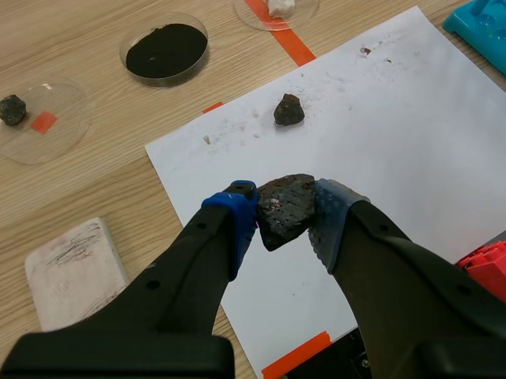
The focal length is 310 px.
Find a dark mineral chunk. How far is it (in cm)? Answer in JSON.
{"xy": [287, 200], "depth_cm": 12.7}
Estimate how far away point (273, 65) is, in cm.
29.5
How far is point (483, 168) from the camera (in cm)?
24.2
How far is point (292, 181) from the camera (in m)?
0.13
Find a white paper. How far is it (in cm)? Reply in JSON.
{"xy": [403, 125], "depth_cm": 26.1}
